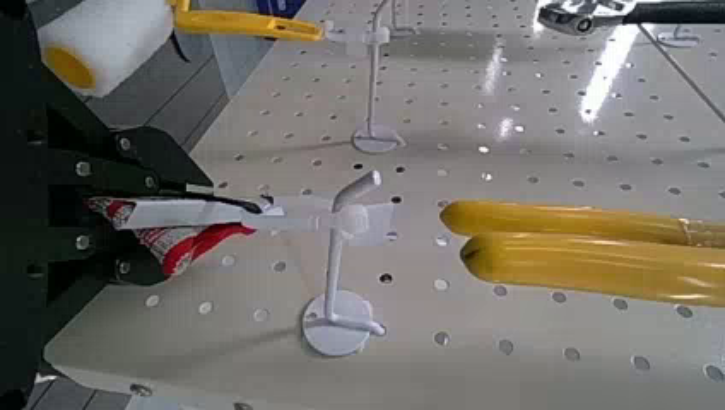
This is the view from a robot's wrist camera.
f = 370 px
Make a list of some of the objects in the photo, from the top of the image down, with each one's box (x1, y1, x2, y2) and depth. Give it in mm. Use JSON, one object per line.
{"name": "paint roller", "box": [38, 0, 323, 97], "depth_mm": 207}
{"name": "yellow handled tool", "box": [169, 0, 323, 41], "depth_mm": 225}
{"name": "white metal hook", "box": [352, 0, 405, 154], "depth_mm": 275}
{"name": "white metal hook", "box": [392, 0, 417, 38], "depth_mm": 410}
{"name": "white metal hook", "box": [657, 24, 701, 48], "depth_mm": 374}
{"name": "white metal hook", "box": [303, 171, 386, 355], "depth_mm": 174}
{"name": "yellow handled tool", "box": [441, 200, 725, 248], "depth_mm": 118}
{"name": "yellow handled tool", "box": [462, 232, 725, 308], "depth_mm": 78}

